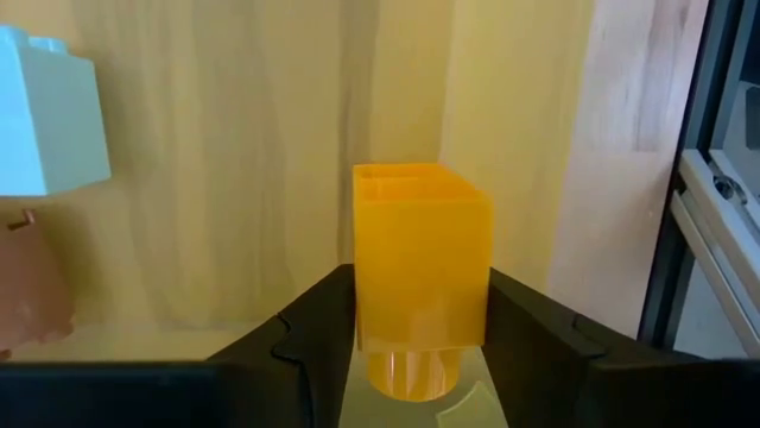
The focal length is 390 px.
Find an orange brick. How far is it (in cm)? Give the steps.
Location: (423, 268)
Opposite edges: (355, 282), (488, 282)
Apparent span = 488 - 355 = 133 px
True span: about 3.0 cm
Depth = focal length * true span / apparent span = 390 * 3.0 / 133 = 8.8 cm
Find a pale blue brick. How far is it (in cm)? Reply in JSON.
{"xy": [43, 113], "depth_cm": 10.1}
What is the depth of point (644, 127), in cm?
15.7
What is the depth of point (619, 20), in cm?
14.5
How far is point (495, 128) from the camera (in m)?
0.148
